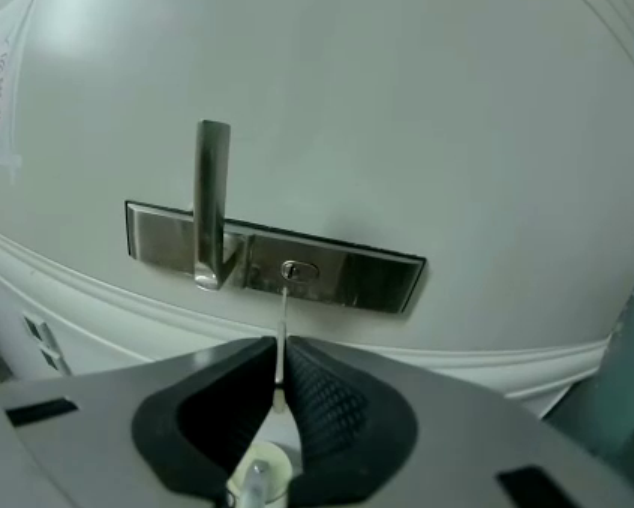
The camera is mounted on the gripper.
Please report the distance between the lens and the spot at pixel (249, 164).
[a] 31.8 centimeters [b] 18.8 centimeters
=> [b] 18.8 centimeters
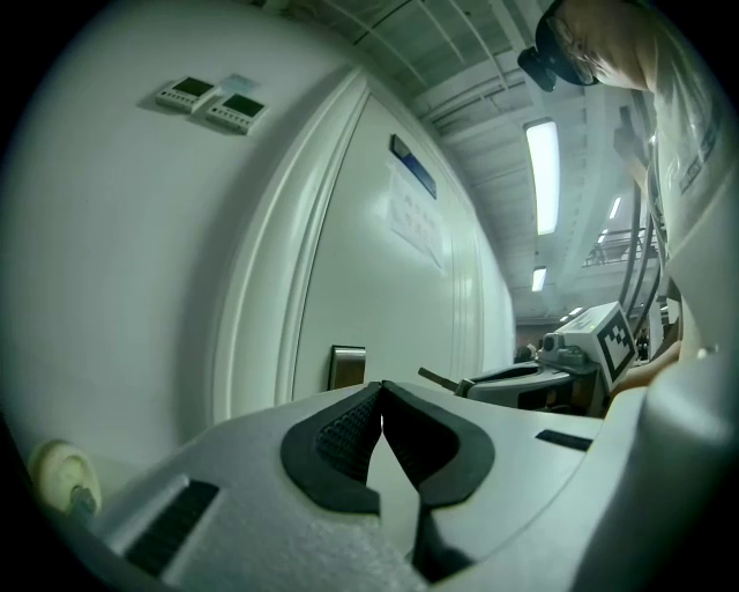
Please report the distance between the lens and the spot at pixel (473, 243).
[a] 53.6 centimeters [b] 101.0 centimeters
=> [b] 101.0 centimeters
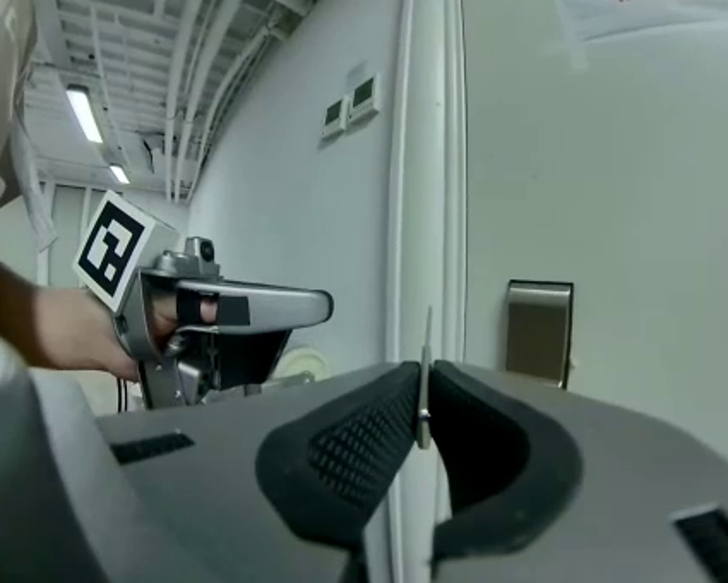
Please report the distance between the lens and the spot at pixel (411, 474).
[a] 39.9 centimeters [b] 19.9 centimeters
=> [a] 39.9 centimeters
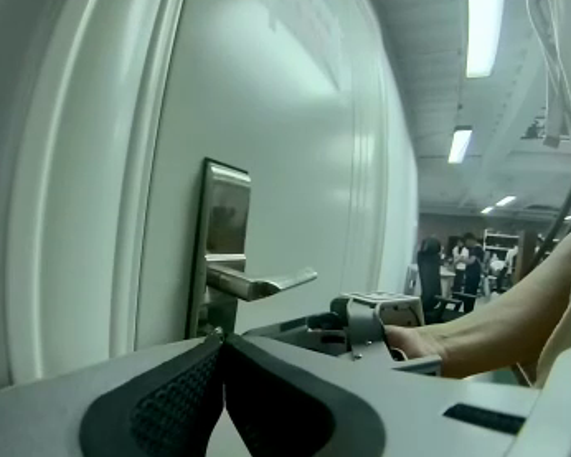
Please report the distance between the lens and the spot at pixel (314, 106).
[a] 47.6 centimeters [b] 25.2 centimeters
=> [a] 47.6 centimeters
